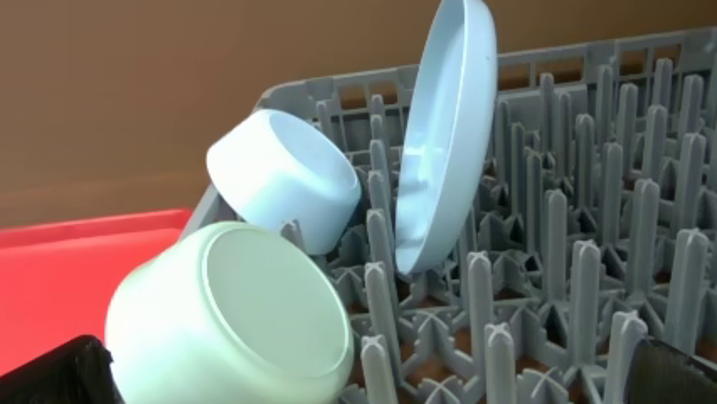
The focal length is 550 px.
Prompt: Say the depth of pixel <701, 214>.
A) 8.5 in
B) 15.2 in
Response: B) 15.2 in

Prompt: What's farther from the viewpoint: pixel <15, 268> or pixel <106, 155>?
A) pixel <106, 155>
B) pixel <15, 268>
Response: A) pixel <106, 155>

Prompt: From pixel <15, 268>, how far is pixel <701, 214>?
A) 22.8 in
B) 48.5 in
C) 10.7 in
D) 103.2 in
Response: A) 22.8 in

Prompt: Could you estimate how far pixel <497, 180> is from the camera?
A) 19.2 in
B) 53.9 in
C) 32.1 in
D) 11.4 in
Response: A) 19.2 in

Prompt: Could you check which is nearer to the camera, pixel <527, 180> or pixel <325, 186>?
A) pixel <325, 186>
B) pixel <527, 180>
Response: A) pixel <325, 186>

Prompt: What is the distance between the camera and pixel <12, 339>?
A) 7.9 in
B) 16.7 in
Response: B) 16.7 in

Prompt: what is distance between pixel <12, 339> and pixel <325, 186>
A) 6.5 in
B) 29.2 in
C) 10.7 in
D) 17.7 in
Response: C) 10.7 in

